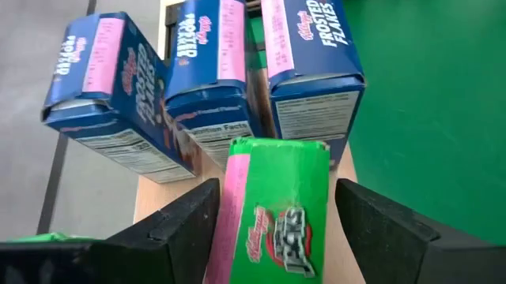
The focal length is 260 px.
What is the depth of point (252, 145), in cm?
9.6
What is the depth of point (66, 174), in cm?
143.4
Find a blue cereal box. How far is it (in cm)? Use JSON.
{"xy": [104, 106], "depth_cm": 12.9}
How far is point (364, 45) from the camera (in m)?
0.443
